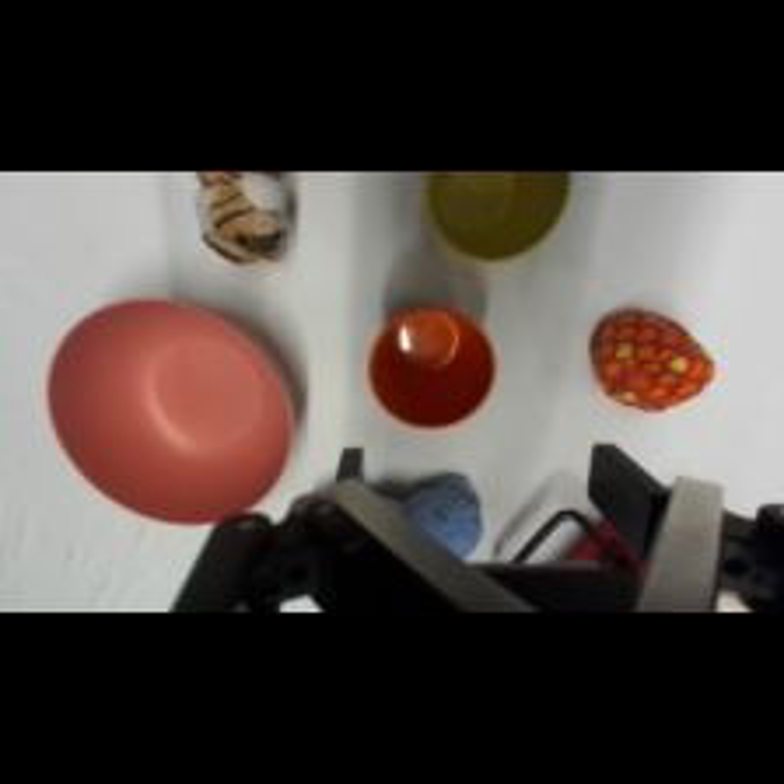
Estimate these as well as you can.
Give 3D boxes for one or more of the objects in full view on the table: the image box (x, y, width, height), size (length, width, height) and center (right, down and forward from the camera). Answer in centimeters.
1. orange patterned ball: [592, 312, 122, 101]; [6.8, 5.9, 5.5]; [17.5, -2.3, 30.0] cm
2. red object: [371, 308, 126, 122]; [7.8, 6.3, 7.1]; [2.8, -1.9, 30.0] cm

